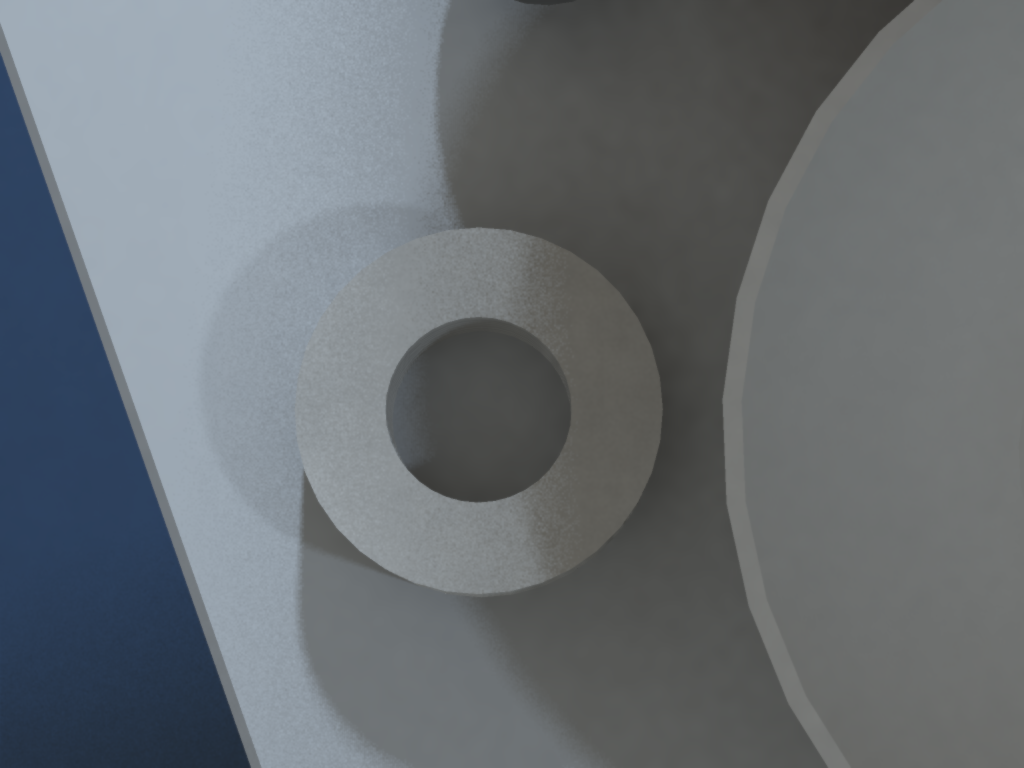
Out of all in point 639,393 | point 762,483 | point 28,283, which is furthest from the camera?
point 28,283

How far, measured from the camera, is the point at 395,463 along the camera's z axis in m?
0.454

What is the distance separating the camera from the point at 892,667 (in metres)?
0.444

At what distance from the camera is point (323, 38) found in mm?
482

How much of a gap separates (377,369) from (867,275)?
85mm

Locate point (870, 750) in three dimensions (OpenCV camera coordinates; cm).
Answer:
(5.7, 5.9, 42.5)

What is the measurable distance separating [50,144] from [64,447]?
3.055 ft

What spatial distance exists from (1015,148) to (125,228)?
0.159 m

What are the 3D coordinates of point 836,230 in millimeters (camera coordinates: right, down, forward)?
(54, -26, 441)

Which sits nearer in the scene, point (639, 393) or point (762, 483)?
point (762, 483)

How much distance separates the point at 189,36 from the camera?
48.3 centimetres

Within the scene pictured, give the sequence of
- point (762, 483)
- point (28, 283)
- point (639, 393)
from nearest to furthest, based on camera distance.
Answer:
point (762, 483) → point (639, 393) → point (28, 283)

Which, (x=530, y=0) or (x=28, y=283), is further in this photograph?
(x=28, y=283)

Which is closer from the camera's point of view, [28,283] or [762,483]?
[762,483]

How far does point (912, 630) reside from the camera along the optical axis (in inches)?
17.76

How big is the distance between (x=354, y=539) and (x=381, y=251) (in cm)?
5.6

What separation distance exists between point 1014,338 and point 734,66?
0.070 m

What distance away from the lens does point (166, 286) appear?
47.8cm

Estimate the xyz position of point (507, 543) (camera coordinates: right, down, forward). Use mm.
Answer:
(-1, 27, 452)

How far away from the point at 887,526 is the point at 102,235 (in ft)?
0.491

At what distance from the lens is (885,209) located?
449 mm

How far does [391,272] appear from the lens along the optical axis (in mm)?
458

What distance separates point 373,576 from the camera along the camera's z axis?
47.1 centimetres
